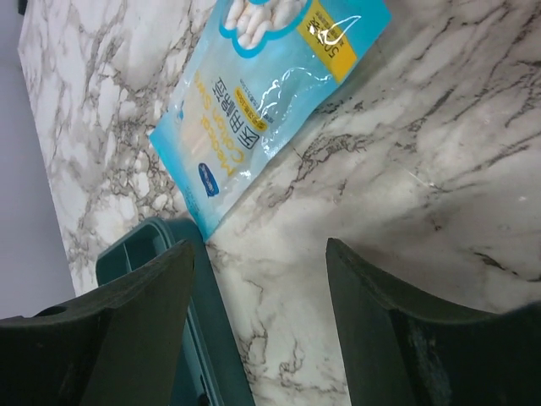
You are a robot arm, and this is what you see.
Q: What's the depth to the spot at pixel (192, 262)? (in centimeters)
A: 14.8 centimeters
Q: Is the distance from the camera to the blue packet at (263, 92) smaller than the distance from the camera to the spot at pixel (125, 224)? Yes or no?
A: yes
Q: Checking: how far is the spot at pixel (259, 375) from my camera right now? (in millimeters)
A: 211 millimeters
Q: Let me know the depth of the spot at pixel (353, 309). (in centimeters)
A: 10.3 centimeters
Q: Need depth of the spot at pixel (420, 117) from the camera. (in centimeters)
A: 12.5 centimeters
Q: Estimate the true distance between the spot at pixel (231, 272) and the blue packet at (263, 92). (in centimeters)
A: 11.7 centimeters
